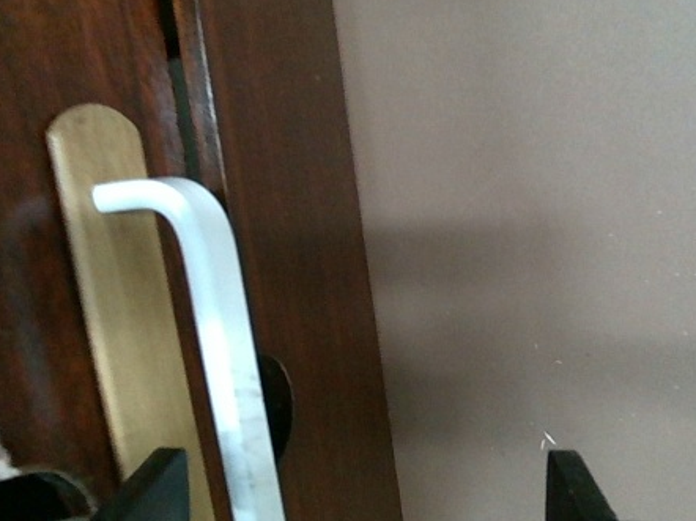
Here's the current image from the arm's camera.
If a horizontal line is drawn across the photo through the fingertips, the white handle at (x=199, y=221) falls above it.
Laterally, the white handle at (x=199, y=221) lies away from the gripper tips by 4 cm to the left.
